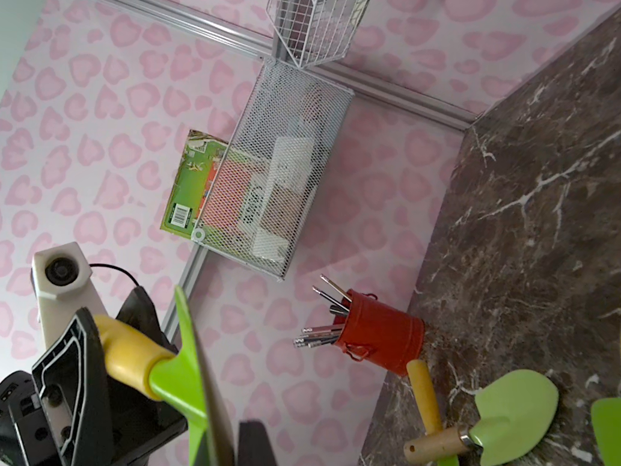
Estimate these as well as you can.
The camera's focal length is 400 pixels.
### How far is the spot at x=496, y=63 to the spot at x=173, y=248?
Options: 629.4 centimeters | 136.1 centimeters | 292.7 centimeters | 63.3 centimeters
63.3 centimeters

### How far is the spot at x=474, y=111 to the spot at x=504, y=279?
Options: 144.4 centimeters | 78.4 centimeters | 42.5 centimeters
42.5 centimeters

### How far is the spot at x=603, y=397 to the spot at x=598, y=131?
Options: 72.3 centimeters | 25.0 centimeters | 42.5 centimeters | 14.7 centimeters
25.0 centimeters

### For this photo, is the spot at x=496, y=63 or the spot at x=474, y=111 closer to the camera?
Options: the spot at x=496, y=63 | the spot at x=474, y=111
the spot at x=496, y=63

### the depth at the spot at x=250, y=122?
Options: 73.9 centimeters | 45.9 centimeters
73.9 centimeters

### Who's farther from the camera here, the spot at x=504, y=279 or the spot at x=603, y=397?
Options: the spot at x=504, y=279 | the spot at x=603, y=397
the spot at x=504, y=279

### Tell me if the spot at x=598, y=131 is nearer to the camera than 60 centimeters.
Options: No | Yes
Yes

